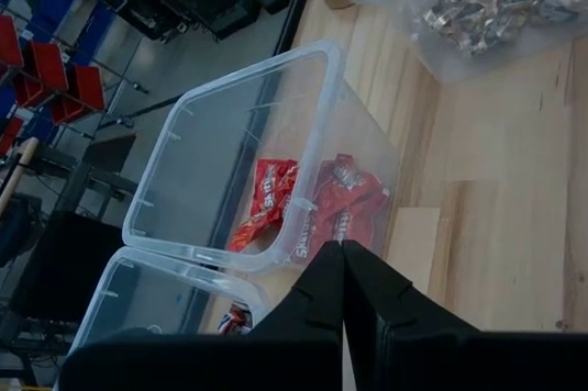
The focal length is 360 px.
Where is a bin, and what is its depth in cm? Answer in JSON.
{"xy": [188, 200], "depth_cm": 44.7}
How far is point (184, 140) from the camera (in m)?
0.427
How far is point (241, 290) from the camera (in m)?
0.229
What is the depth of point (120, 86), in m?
3.765
